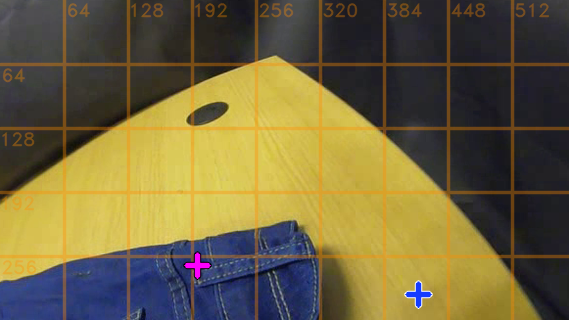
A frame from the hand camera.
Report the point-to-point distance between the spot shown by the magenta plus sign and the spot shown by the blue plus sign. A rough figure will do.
14 centimeters
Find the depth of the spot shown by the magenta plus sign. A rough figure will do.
18 centimeters
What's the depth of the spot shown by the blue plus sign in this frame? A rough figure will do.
16 centimeters
